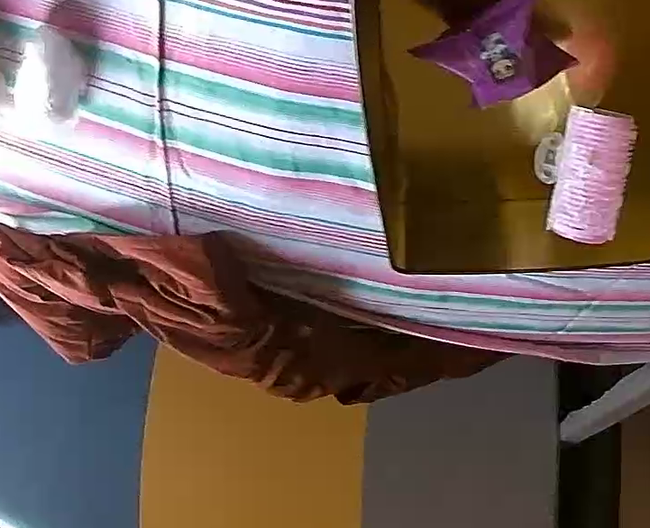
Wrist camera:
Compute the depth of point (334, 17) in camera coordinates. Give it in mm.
~236 mm
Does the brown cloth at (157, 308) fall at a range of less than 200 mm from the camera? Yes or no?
no
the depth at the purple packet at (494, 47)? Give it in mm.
~200 mm
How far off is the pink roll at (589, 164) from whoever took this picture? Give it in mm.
~234 mm
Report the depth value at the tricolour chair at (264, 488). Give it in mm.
~914 mm
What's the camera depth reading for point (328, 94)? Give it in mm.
~278 mm
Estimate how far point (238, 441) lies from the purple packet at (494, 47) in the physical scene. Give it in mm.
~864 mm
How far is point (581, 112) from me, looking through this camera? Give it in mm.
~232 mm
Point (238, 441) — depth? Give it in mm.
~932 mm
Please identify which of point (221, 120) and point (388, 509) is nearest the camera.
point (221, 120)
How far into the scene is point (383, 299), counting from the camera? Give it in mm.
~465 mm
